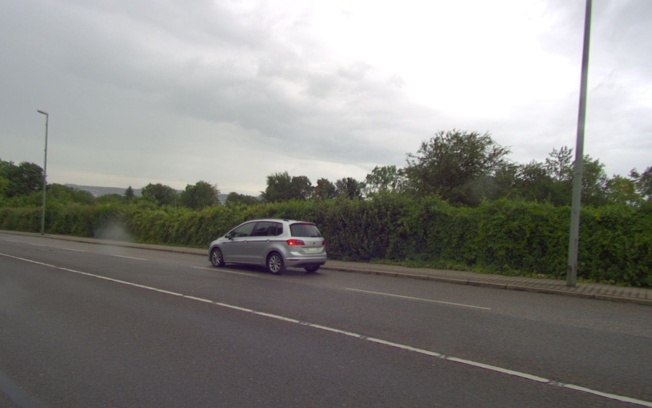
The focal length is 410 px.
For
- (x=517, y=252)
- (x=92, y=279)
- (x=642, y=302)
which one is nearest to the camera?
(x=642, y=302)

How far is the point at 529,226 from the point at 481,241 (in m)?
1.41

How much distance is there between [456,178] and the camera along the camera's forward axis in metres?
17.2

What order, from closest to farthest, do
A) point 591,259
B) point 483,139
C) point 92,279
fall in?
point 92,279 < point 591,259 < point 483,139

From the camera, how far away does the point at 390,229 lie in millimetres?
14520

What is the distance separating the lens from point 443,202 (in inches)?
564

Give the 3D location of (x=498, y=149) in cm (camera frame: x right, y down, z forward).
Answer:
(663, -205, 1604)

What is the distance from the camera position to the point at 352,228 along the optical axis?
52.0 ft

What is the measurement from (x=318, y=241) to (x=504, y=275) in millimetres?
5621

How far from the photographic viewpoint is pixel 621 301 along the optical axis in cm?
865

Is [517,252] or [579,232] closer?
[579,232]

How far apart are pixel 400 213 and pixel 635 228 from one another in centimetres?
658

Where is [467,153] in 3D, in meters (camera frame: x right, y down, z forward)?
(5.60, -1.93, 16.35)

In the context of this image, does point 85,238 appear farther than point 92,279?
Yes

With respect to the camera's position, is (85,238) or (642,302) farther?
(85,238)

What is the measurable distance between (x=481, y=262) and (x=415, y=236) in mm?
2492

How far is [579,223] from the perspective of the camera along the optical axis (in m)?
9.82

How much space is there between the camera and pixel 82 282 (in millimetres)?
9160

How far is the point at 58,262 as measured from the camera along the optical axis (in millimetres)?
13506

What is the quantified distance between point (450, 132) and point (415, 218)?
5.23 meters

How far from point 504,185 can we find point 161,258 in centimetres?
1452

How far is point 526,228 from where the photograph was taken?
11.9 m

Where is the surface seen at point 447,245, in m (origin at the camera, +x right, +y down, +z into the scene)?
(4.01, 1.36, 13.68)
